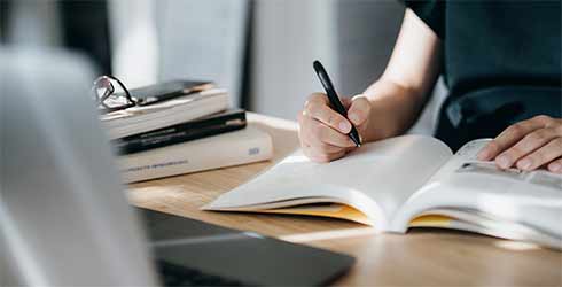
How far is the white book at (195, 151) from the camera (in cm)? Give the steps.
Edge pixels: (120, 167), (272, 139)
Actual size ≈ 22.4 cm
Size in the image = √((272 - 120)² + (167 - 139)²) = 155 px
Focal length ≈ 1100 px
Distance from the camera = focal length × actual size / size in the image = 1100 × 22.4 / 155 = 159.0 cm
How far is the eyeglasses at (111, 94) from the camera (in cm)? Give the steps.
Edge pixels: (96, 100), (137, 100)
Actual size ≈ 5.8 cm
Size in the image = 137 - 96 = 41 px
Distance from the camera = focal length × actual size / size in the image = 1100 × 5.8 / 41 = 155.6 cm
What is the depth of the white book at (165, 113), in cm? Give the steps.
Edge pixels: (105, 128), (229, 98)
Actual size ≈ 18.4 cm
Size in the image = √((229 - 105)² + (128 - 98)²) = 128 px
Distance from the camera = focal length × actual size / size in the image = 1100 × 18.4 / 128 = 158.1 cm
